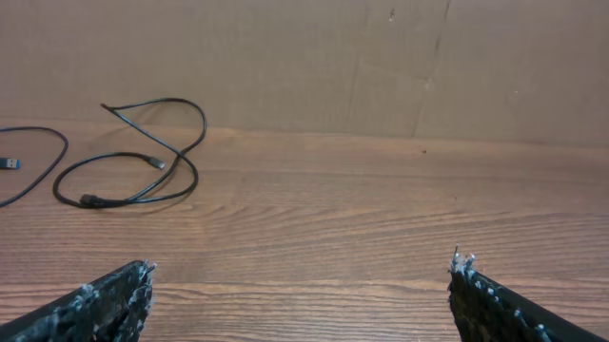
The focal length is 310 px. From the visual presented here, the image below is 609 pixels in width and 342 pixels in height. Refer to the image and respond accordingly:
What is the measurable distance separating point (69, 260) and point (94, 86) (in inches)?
14.97

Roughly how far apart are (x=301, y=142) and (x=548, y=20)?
505mm

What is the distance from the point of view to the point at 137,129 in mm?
563

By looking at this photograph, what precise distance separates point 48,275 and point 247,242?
186 millimetres

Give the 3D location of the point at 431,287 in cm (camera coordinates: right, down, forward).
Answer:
(12.6, 11.6, 30.7)

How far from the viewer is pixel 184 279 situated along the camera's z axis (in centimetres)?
29.3

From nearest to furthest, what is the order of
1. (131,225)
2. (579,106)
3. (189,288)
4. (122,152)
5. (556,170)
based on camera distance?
1. (189,288)
2. (131,225)
3. (122,152)
4. (556,170)
5. (579,106)

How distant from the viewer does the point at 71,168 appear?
0.439 m

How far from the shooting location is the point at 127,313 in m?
0.083

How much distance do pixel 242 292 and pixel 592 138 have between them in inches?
32.94

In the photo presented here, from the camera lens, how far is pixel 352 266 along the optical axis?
323mm

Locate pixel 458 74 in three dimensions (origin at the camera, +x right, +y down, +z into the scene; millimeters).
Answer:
(296, -188, 596)

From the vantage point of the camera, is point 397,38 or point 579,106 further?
point 579,106

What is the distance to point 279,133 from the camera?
0.598m

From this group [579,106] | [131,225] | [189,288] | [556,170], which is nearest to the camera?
[189,288]

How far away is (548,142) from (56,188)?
89.2cm

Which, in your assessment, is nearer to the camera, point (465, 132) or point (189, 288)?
point (189, 288)

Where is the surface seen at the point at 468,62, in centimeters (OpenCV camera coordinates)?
(31.1, -20.9, 58.6)

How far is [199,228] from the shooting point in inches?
13.94

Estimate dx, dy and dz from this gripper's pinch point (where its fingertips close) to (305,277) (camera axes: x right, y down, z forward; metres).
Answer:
(0.001, 0.072, 0.212)

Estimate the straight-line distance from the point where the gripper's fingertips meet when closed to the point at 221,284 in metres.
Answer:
0.224

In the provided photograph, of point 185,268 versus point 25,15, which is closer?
point 185,268

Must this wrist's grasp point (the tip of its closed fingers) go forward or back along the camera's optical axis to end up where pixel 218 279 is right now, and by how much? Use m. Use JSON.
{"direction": "forward", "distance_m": 0.201}

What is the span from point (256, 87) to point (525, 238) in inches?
18.92

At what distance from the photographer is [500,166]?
547 millimetres

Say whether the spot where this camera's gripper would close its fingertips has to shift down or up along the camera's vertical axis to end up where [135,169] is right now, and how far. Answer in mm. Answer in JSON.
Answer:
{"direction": "up", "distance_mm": 36}

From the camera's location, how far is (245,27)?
0.526m
